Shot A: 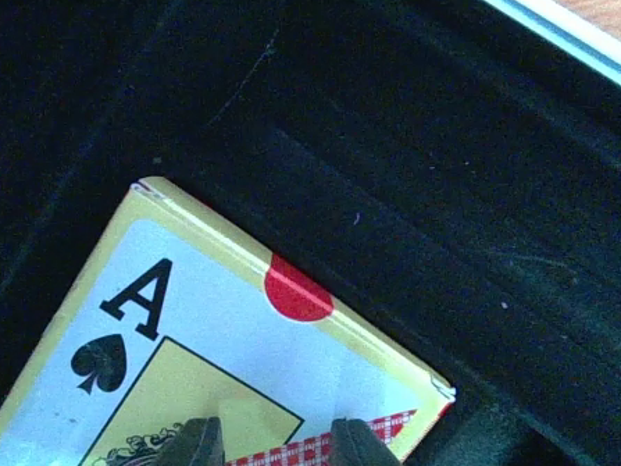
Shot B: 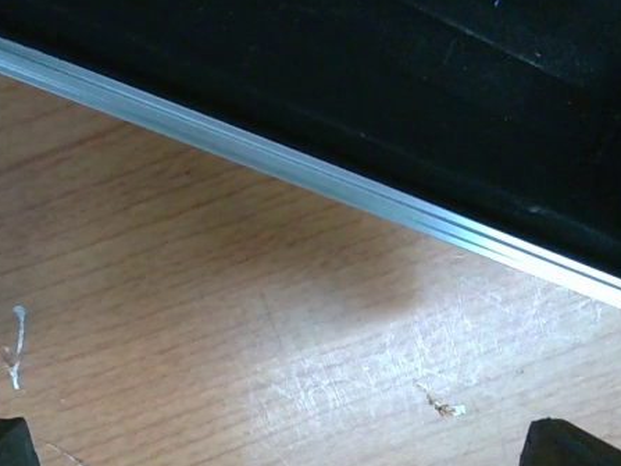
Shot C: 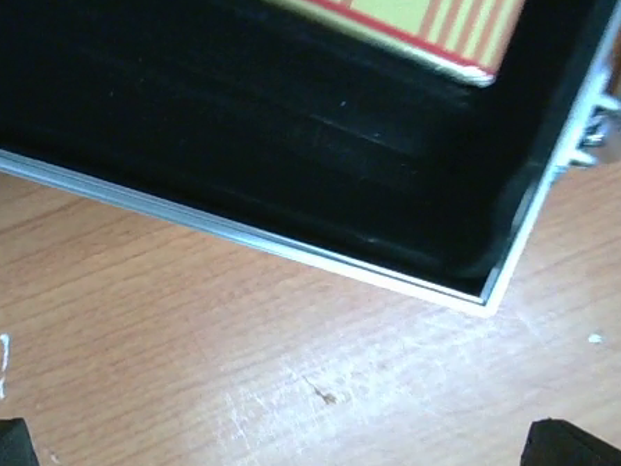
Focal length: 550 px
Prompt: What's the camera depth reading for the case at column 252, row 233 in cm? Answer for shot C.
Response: about 13.2 cm

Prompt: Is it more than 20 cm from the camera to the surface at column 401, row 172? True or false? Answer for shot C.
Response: false

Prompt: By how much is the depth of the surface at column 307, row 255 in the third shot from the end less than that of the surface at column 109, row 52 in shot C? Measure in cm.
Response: 4.1 cm

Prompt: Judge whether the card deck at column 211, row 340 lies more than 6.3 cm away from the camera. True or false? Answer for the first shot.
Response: true

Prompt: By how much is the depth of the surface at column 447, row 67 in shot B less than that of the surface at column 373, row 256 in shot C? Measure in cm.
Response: 3.9 cm

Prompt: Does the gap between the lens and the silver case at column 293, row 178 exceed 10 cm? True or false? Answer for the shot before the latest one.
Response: false

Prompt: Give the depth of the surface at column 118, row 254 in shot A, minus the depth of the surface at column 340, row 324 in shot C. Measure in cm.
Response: -8.6 cm

